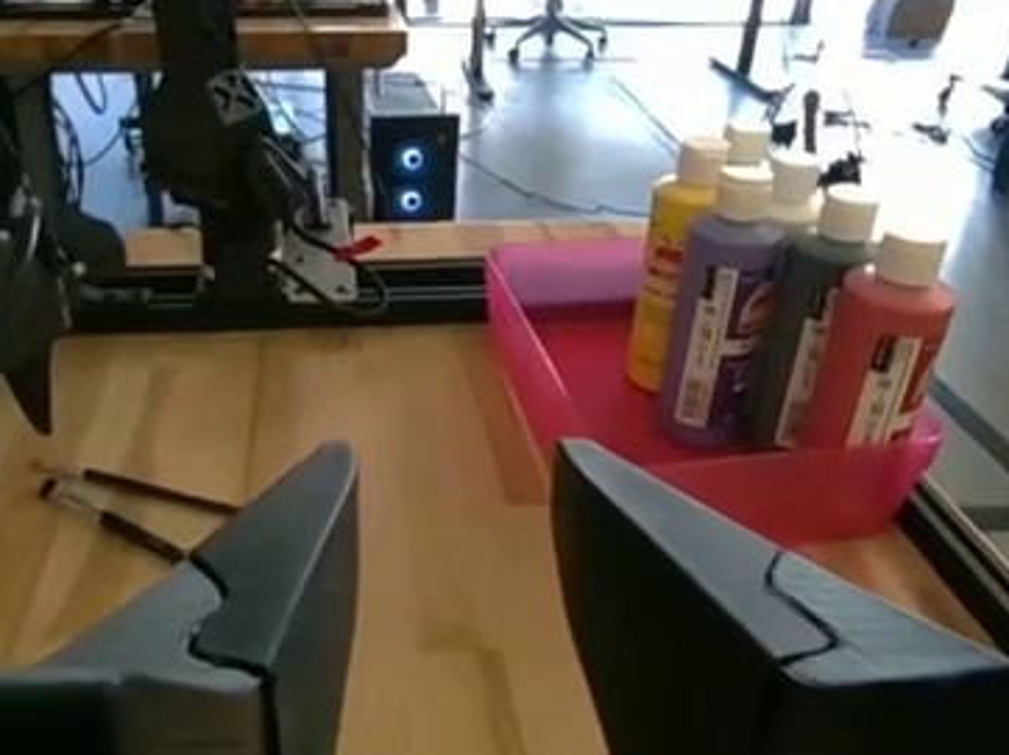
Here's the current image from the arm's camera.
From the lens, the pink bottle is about forty-one centimetres away.
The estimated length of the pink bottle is ten centimetres.
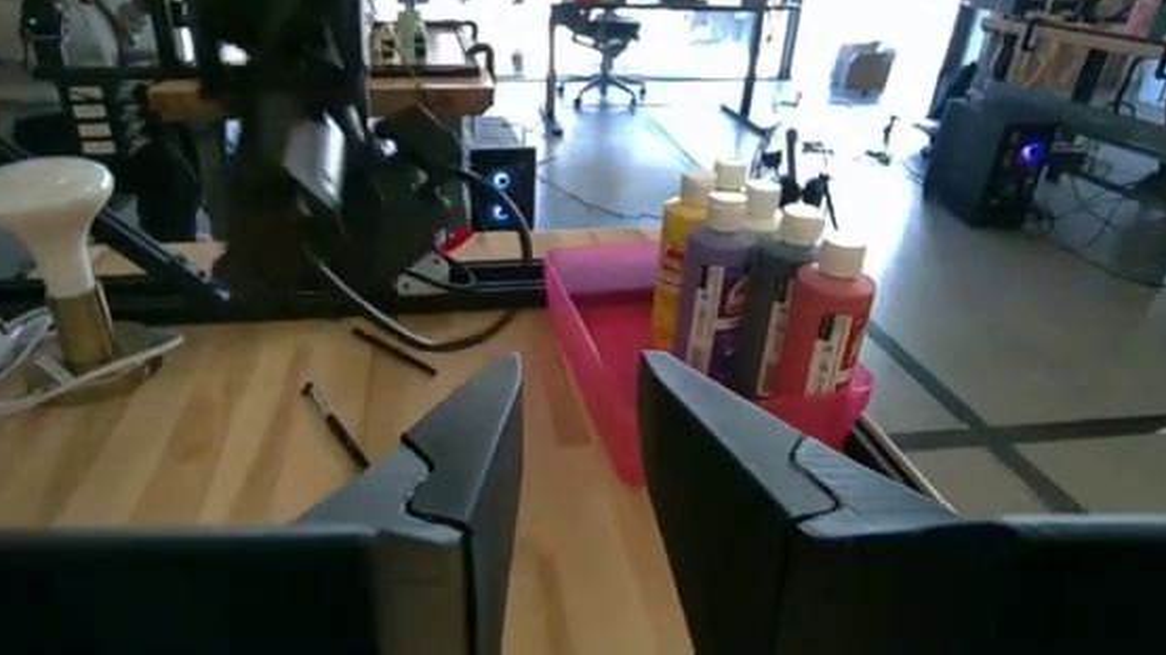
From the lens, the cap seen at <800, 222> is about forty-seven centimetres away.
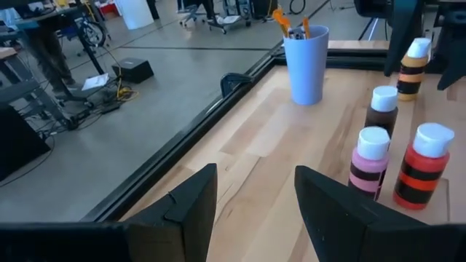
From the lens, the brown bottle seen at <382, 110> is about twenty-eight centimetres away.
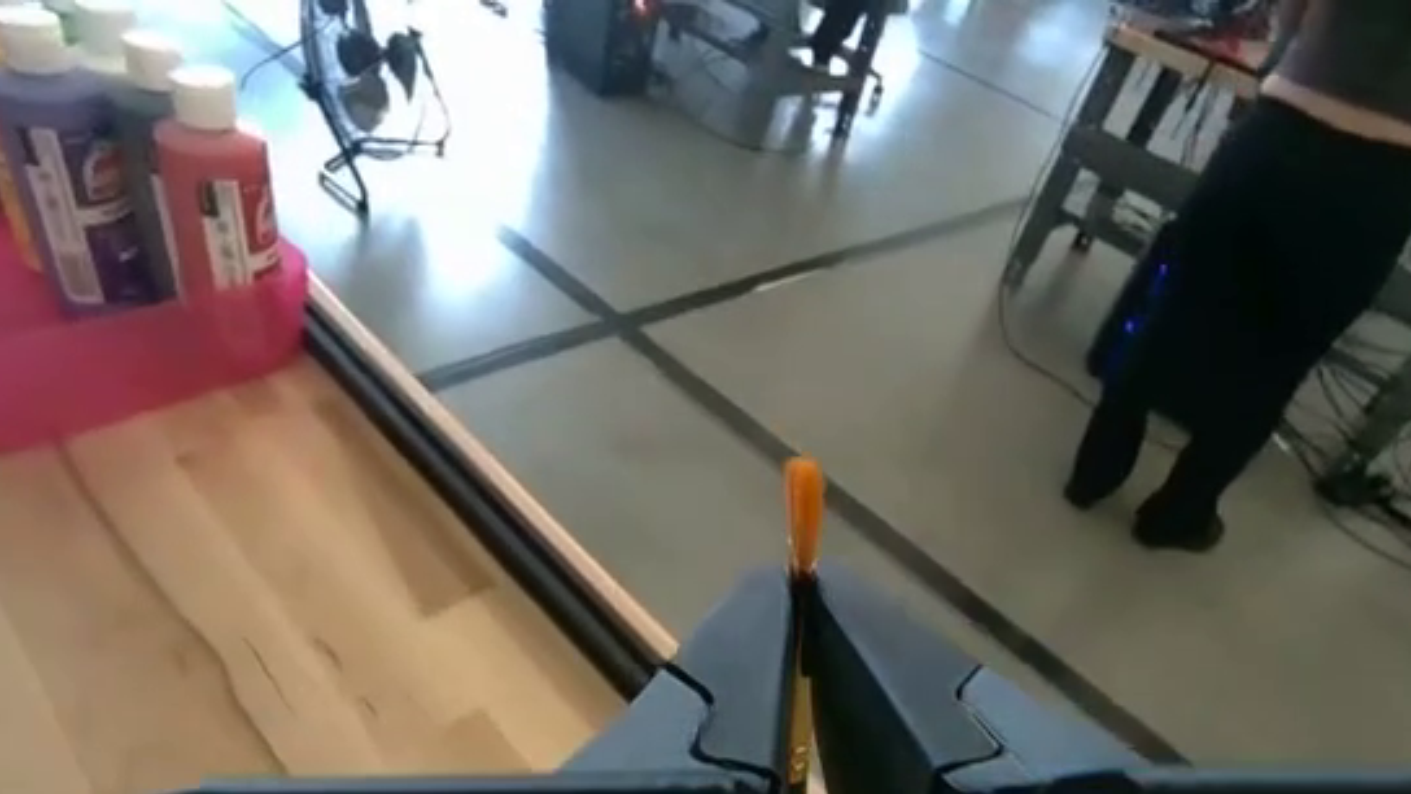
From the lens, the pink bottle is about forty-one centimetres away.
